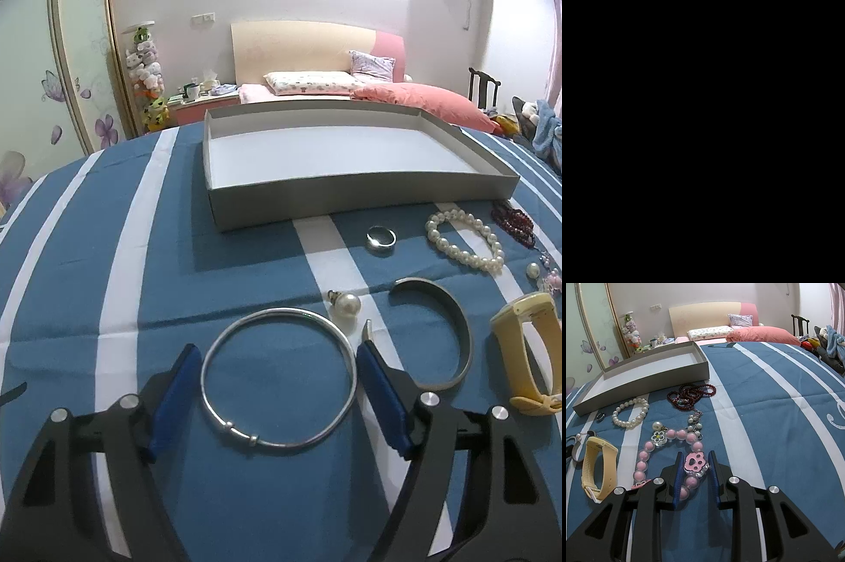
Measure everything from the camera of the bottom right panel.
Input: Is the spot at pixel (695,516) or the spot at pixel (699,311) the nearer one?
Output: the spot at pixel (695,516)
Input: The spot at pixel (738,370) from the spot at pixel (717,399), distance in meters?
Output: 0.105 m
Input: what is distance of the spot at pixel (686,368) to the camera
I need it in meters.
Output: 0.202 m
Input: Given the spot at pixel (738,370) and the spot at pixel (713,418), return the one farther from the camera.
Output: the spot at pixel (738,370)
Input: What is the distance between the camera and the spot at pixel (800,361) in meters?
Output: 0.284 m
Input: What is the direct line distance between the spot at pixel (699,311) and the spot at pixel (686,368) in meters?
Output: 2.080 m
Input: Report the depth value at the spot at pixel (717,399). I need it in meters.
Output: 0.189 m
